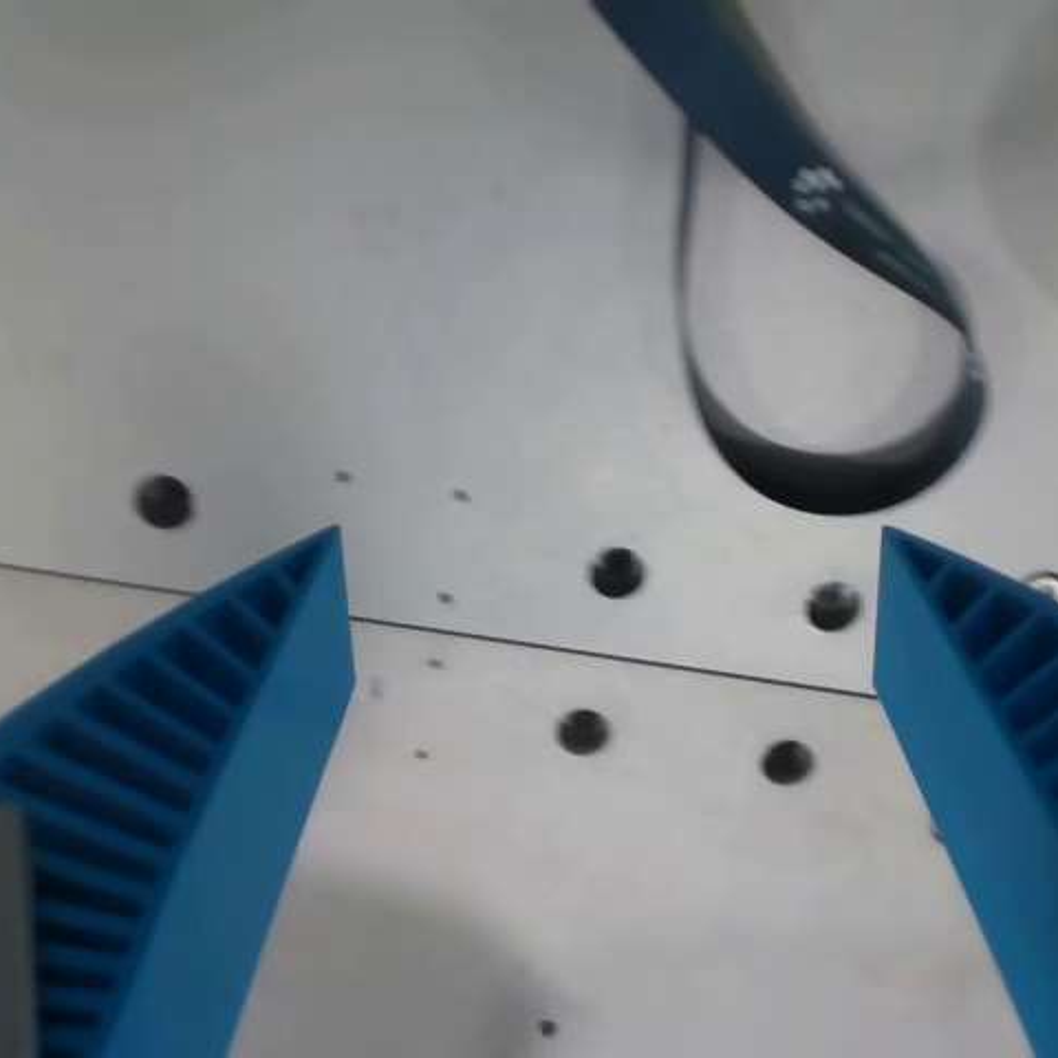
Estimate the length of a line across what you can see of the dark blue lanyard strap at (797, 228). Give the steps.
Real size ≈ 13.6 cm
Edges: (755, 62), (870, 510)
Apparent size = √((870 − 755)² + (510 − 62)²) = 463 px
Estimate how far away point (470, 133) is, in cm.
36.5
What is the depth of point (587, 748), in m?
0.455
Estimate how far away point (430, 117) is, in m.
0.363
